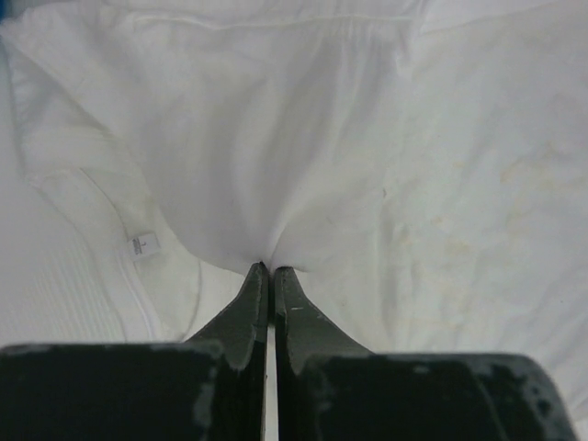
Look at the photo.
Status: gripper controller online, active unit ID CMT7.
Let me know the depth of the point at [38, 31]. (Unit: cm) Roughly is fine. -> 22
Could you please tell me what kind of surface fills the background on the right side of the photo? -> It is a pale, whitish surface with faint creases and patches.
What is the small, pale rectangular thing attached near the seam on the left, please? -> A small fabric tag
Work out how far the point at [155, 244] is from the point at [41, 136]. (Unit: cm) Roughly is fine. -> 10
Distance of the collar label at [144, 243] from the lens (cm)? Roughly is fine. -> 25
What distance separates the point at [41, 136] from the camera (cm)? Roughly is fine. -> 24
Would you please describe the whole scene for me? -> A dark gripper reaches in from the bottom of the photo, with its tips together at a fold of white fabric. The pale cloth is bunched and draped across the upper and left parts of the view, over a light surface. A bit of blue shows at the upper left edge.
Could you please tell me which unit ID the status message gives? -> CMT7
